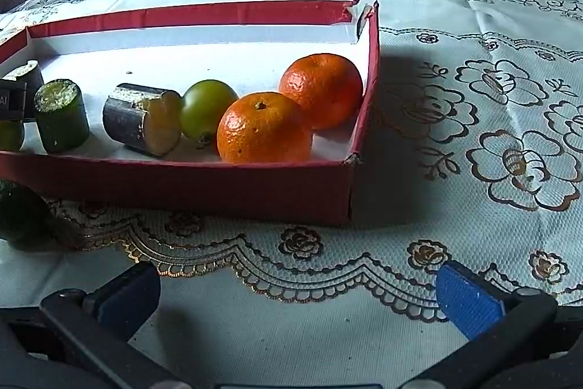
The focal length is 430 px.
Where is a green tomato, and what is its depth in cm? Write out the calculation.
Location: (207, 99)
Edge pixels: (187, 137), (219, 81)
Apparent span = √((219 − 187)² + (137 − 81)²) = 64 px
True span ≈ 3.3 cm
Depth = focal length × true span / apparent span = 430 × 3.3 / 64 = 22.2 cm
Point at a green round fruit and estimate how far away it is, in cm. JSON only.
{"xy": [12, 211], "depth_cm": 16.6}
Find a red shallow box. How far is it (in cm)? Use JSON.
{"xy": [242, 44], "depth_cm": 32.5}
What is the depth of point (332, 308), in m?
0.150
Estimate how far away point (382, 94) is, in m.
0.265
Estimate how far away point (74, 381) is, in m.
0.054
